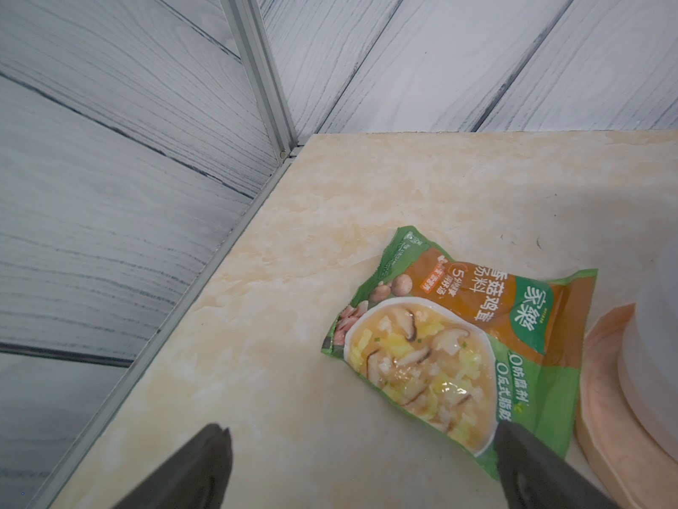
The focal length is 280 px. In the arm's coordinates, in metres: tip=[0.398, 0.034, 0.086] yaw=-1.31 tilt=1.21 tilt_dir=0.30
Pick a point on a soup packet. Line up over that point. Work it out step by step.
Soup packet: at (463, 338)
Spot straight below the gripper: (371, 475)
Error right in the picture: about 0.062 m
Error up in the picture: about 0.062 m
Picture right, in the arm's axes = (cos(yaw), sin(yaw)) = (cos(-1.31), sin(-1.31)) = (0.258, -0.966)
Picture up, in the arm's axes = (-sin(yaw), cos(yaw)) = (0.966, 0.258)
Move = error right * picture right + error up * picture up = 0.062 * (0.258, -0.966) + 0.062 * (0.966, 0.258) = (0.076, -0.044) m
Goal = tip + move = (0.398, 0.034) + (0.076, -0.044) = (0.474, -0.010) m
Length of the move = sqrt(0.076^2 + (-0.044)^2) = 0.088 m
Lined up before moving (within 0.02 m)? 0.088 >= 0.02, so no
